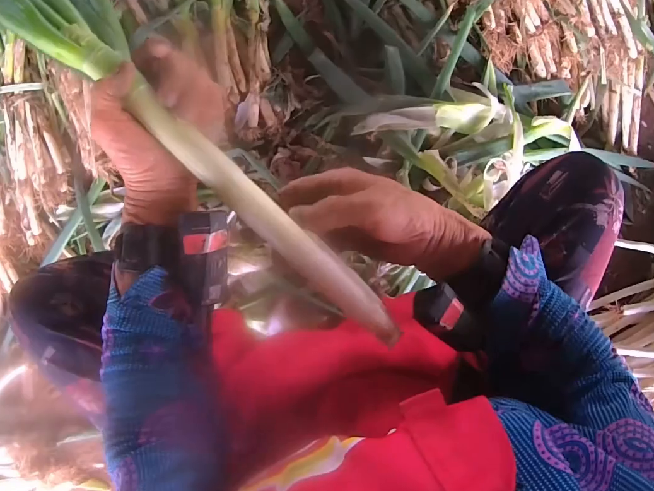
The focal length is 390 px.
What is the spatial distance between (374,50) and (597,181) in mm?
621

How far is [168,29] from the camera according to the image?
638 mm

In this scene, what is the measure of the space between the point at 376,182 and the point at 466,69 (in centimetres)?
61.7

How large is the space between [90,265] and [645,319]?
3.762 feet

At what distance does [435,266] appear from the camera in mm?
295

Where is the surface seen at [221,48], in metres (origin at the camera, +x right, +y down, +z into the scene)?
(-0.202, -0.389, 0.675)

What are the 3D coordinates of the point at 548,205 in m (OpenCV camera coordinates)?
(0.245, -0.043, 0.378)

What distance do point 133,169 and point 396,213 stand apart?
0.616 feet

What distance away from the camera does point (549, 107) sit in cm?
78.1

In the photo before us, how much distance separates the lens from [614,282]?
0.81 m

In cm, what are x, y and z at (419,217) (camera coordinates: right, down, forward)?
(6.9, -2.1, 28.2)

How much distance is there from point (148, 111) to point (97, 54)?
0.07m

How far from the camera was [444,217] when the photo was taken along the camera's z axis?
297 mm

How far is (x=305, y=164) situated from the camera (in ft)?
2.52

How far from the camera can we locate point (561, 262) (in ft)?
1.20

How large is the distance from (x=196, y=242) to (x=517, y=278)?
25.0cm

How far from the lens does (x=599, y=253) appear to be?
0.36 meters

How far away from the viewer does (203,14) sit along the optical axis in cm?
67.6
